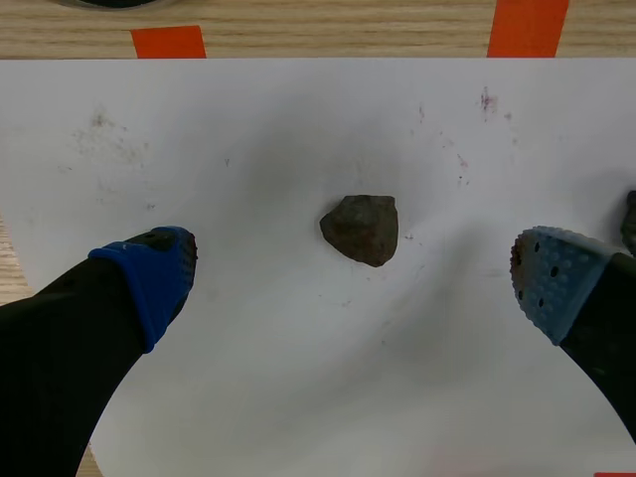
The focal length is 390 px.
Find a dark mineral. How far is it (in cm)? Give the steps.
Position in the image: (363, 229)
Opposite edges: (321, 231), (397, 231)
Size in pixels = 397 - 321 = 76 px
Actual size ≈ 2.5 cm
Depth = focal length · actual size / size in pixels = 390 · 2.5 / 76 = 12.8 cm
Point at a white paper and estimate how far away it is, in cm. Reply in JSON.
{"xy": [299, 397], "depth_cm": 17.9}
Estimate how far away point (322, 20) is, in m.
0.110
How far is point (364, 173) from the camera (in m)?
0.130
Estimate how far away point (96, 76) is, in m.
0.116
